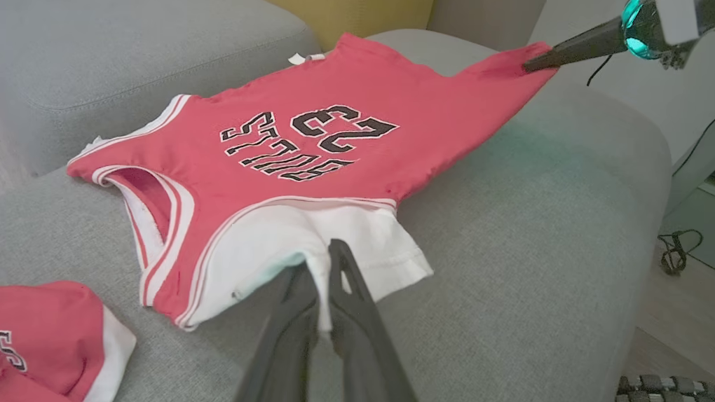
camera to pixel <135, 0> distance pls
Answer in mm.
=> 656
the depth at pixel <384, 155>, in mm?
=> 301
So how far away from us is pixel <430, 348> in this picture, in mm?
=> 225
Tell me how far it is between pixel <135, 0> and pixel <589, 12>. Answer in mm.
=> 1084
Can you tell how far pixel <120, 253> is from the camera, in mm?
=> 237
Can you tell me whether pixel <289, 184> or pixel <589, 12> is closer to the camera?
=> pixel <289, 184>
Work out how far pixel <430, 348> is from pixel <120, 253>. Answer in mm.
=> 234
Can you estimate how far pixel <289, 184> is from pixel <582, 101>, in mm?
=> 439
